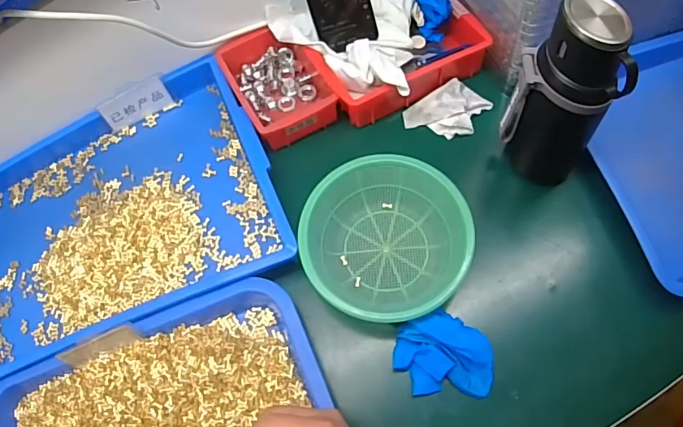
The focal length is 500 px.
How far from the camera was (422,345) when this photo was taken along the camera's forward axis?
0.451m

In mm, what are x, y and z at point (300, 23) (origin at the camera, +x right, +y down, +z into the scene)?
(-43, -224, 558)

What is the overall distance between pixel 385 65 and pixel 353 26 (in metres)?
0.067

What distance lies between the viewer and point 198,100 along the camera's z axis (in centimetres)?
60.1

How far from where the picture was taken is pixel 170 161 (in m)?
0.571

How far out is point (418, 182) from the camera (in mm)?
503

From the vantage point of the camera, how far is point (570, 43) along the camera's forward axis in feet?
1.156

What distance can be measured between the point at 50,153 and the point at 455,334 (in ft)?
1.810

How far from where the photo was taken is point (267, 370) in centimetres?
45.6

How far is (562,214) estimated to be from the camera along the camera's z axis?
52.2 cm

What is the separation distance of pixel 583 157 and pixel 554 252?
0.111 metres

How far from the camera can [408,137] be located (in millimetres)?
567

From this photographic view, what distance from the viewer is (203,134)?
579 millimetres

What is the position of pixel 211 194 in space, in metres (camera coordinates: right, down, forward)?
(-0.146, -0.022, 0.549)

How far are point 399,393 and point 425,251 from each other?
14.6 cm

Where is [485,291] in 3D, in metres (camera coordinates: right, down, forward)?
(0.149, 0.078, 0.494)
